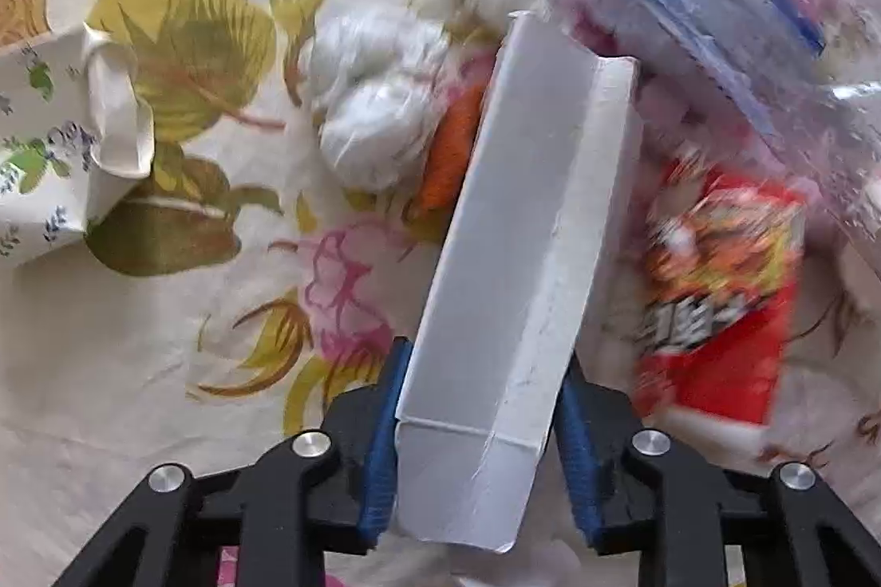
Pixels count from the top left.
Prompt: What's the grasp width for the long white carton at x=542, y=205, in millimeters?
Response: Approx. 33 mm

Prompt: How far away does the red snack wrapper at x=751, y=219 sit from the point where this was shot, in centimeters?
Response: Approx. 15.2 cm

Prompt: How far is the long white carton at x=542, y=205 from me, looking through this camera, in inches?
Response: Approx. 4.4 in

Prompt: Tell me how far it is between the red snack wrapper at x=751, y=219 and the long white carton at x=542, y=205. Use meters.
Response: Approx. 0.088 m

